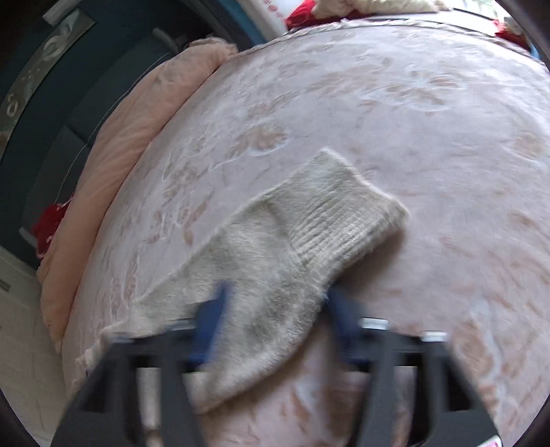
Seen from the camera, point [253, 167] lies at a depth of 22 cm.
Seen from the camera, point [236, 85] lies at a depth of 44 cm.
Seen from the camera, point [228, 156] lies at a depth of 27 cm.
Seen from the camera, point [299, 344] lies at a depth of 11 cm.
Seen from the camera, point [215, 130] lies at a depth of 34 cm.
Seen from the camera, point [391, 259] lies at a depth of 11 cm.
